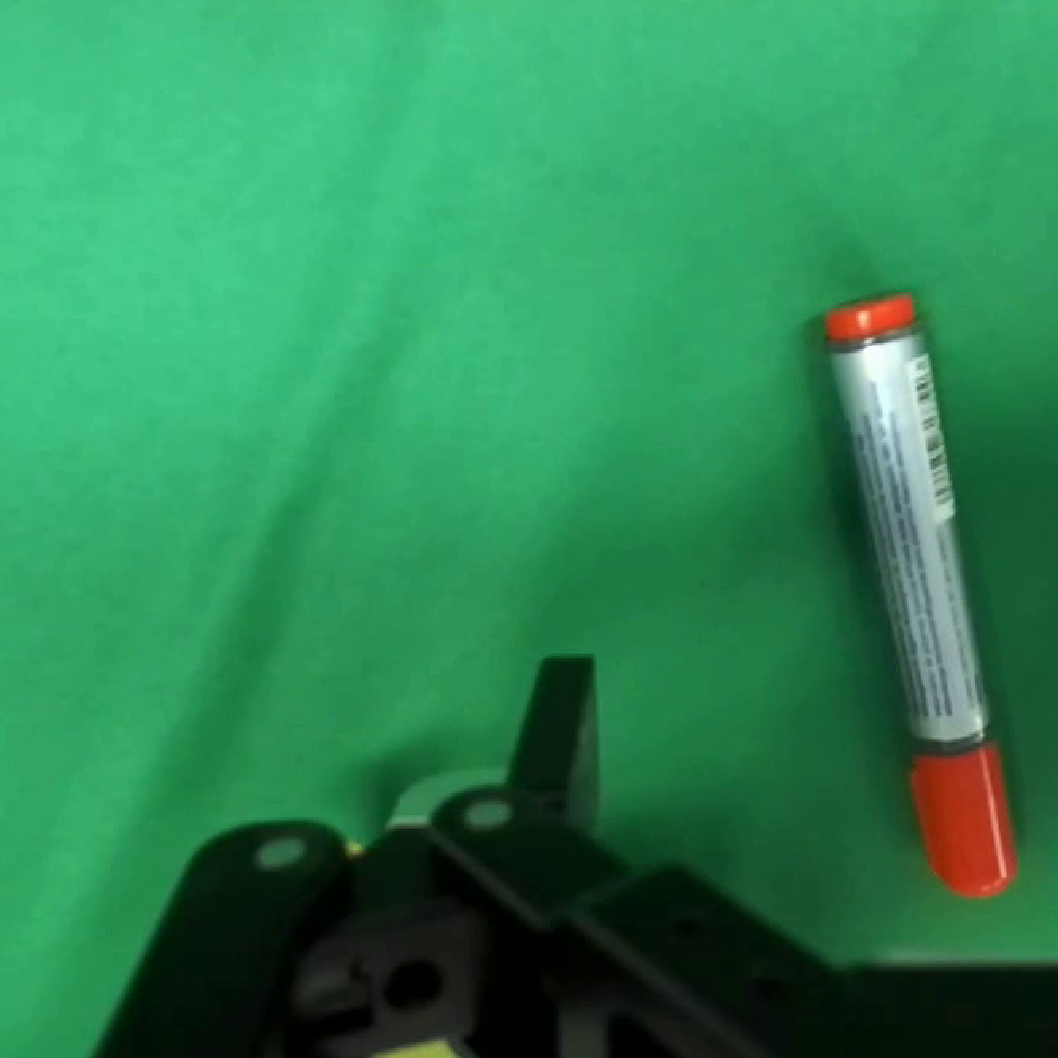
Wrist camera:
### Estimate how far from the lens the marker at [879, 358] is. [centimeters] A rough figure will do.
22 cm

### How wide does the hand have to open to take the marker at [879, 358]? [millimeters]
15 mm

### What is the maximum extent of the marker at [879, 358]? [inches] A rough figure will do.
5 in

